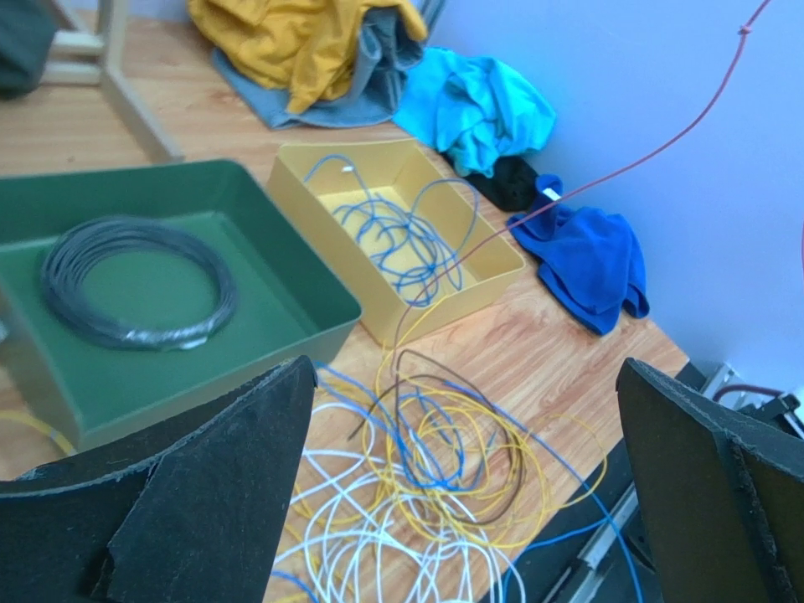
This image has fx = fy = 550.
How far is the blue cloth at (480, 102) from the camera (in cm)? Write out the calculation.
True span ≈ 14.9 cm
Edge pixels: (441, 152), (509, 67)
Apparent span = √((509 − 441)² + (152 − 67)²) = 109 px
Distance from the camera = focal length × true span / apparent span = 550 × 14.9 / 109 = 75.2 cm
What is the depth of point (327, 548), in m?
0.34
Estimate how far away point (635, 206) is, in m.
0.79
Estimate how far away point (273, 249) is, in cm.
45.2
